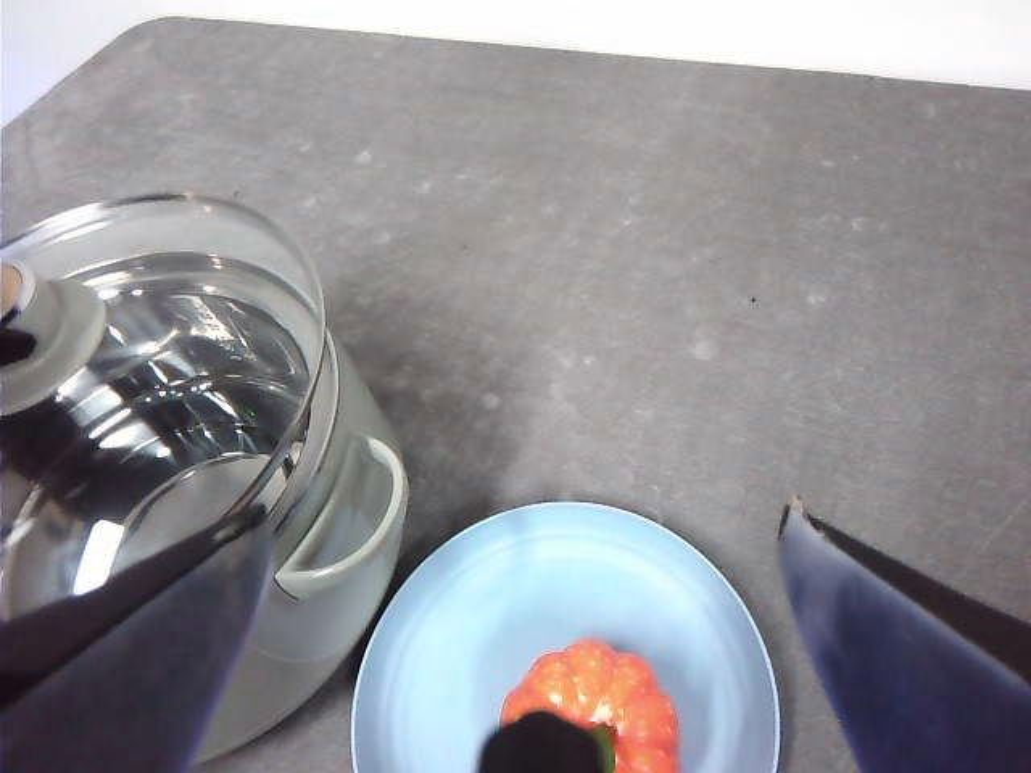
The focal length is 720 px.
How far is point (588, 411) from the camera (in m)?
0.463
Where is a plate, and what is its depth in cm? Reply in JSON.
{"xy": [485, 628], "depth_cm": 38.8}
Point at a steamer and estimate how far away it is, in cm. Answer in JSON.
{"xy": [329, 548], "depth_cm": 31.1}
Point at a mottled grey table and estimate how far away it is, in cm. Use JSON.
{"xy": [645, 243], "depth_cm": 54.5}
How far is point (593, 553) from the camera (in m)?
0.399
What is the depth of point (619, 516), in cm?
39.2
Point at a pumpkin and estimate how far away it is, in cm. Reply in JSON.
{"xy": [588, 691], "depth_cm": 31.0}
